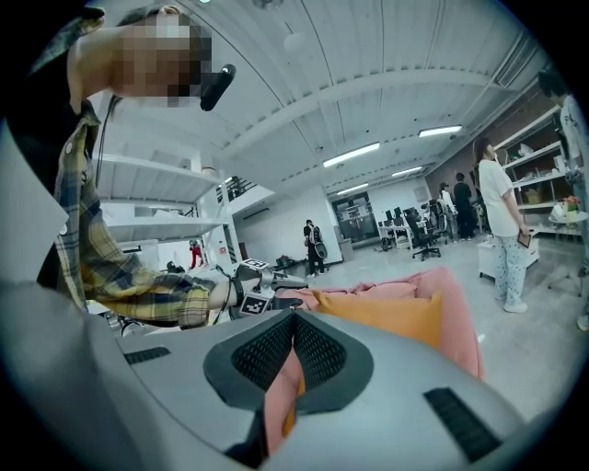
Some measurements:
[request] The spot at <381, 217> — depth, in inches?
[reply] approximately 186.7 in
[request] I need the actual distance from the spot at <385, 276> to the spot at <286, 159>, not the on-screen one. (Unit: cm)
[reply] approximately 324.6 cm
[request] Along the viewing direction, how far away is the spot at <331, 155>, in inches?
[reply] approximately 120.9 in
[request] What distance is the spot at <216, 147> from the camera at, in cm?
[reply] approximately 189.1 cm
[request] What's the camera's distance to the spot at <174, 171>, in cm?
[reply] approximately 82.9 cm
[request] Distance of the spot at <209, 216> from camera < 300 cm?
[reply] yes
